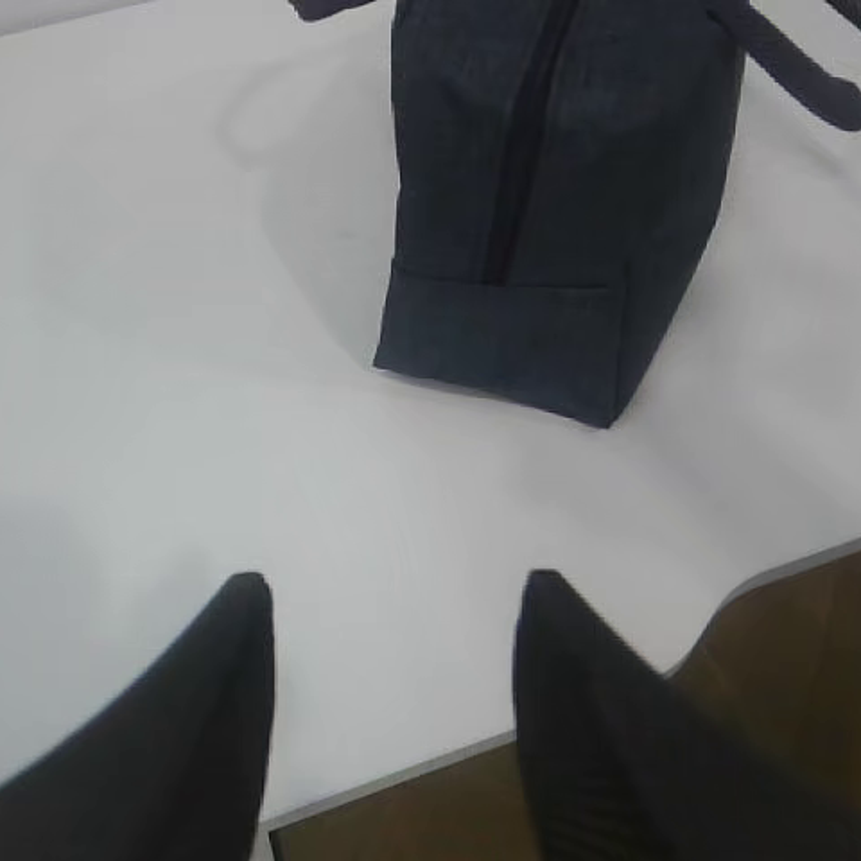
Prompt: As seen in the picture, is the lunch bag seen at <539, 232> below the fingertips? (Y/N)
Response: N

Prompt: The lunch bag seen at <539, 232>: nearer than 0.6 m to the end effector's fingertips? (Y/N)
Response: Y

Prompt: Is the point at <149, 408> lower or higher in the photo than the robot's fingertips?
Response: higher

